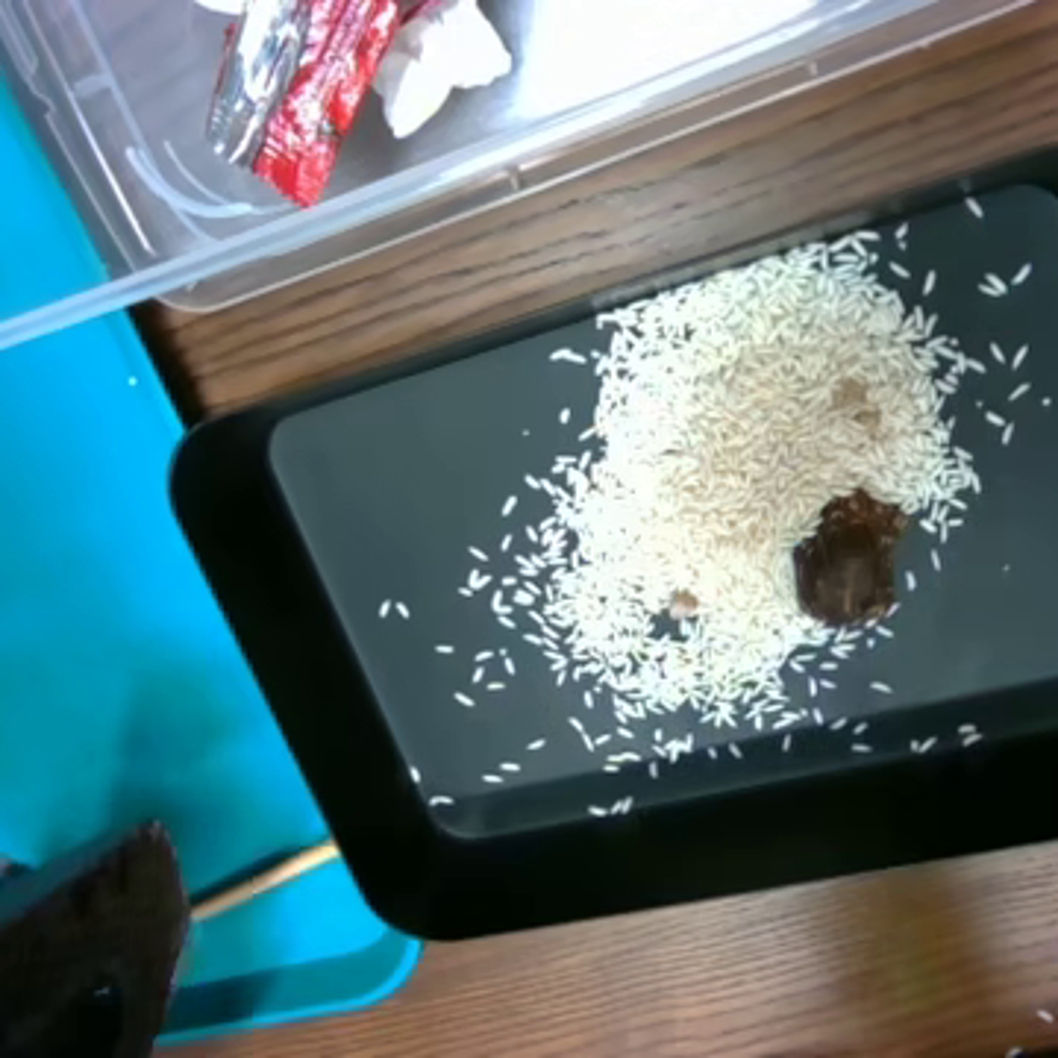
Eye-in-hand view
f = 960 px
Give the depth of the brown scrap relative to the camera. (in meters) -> It's about 0.279m away.
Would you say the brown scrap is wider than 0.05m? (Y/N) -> N
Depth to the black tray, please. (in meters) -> Its depth is about 0.300m.
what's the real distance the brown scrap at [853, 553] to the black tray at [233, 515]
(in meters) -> The distance is about 0.191m.
